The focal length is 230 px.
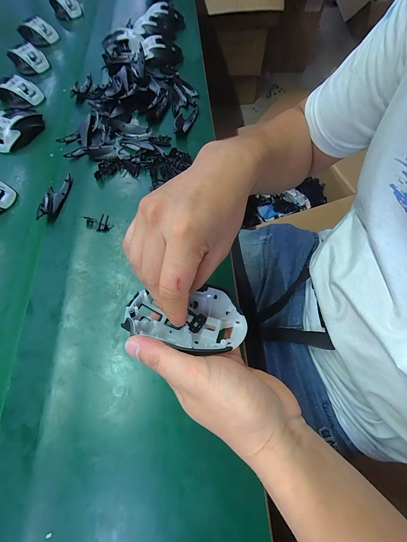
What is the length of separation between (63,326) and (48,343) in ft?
0.085

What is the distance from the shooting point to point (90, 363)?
295mm

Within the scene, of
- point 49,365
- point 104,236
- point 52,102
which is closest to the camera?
point 49,365

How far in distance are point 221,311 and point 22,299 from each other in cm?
29.5

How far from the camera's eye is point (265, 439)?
0.146 metres

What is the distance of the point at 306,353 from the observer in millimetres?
342

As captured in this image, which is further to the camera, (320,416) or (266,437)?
(320,416)

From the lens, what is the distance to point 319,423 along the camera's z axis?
1.142 ft

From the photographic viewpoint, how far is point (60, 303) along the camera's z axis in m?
0.326

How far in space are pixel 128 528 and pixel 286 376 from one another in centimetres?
26.4

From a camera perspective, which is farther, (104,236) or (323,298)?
(104,236)

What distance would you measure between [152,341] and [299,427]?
12.5 centimetres

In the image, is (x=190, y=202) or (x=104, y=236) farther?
(x=104, y=236)

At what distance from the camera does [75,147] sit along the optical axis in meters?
0.442

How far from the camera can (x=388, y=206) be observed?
0.246 meters

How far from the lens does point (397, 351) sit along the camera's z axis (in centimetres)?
24.3

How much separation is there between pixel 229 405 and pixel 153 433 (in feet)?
0.581

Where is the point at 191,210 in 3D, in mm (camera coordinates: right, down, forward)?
(-8, -44, 164)

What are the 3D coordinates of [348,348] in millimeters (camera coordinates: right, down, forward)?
(180, 96, 284)

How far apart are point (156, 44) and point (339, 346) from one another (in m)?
0.722

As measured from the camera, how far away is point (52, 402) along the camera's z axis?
10.81 inches

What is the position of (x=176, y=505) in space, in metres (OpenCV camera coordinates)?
(-0.028, 0.245, 0.239)

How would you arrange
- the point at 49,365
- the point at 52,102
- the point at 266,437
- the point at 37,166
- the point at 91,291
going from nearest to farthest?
the point at 266,437 → the point at 49,365 → the point at 91,291 → the point at 37,166 → the point at 52,102
